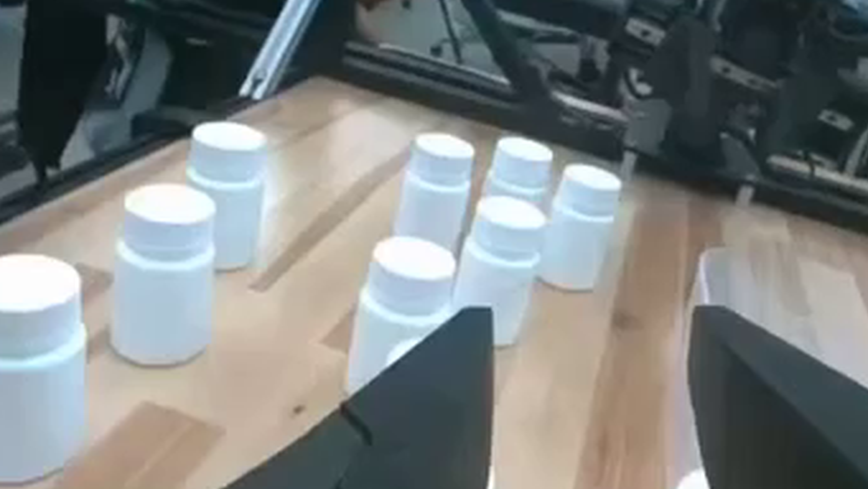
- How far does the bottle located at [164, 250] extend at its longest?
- 7.8 centimeters
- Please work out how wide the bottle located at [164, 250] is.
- 3.8 centimeters
